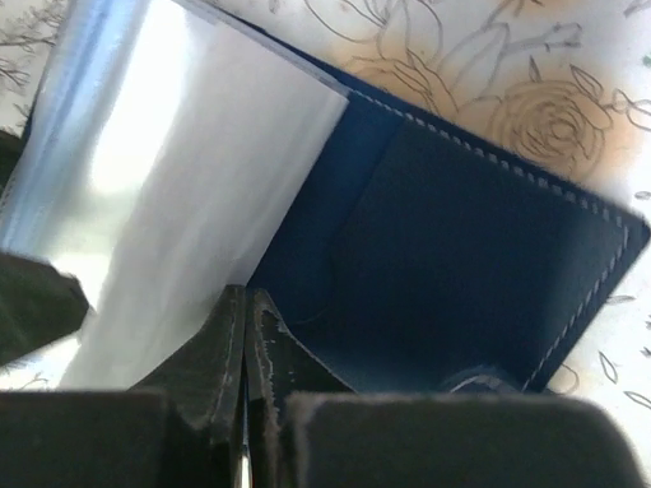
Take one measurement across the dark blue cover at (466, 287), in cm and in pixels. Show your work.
Actual size: about 7.7 cm
Edges: (294, 202), (575, 341)
Apparent size = sqrt((575 - 294)^2 + (341 - 202)^2) = 313 px
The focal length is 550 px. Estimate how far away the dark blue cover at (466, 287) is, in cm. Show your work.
Depth = focal length * actual size / apparent size = 550 * 7.7 / 313 = 13.5 cm
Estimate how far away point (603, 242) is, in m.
0.129
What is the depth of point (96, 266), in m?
0.138
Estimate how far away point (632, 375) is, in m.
0.133
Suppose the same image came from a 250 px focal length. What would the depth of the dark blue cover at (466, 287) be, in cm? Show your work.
Depth = focal length * actual size / apparent size = 250 * 7.7 / 313 = 6.2 cm
